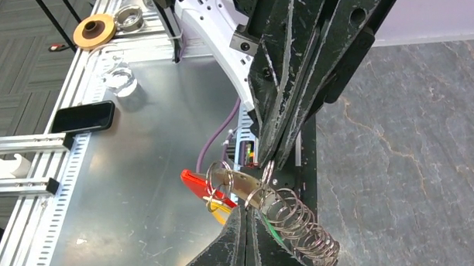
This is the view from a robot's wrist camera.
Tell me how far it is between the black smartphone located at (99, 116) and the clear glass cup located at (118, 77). About 100 millimetres, straight-line.
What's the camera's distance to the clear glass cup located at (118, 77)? 762 millimetres or so.
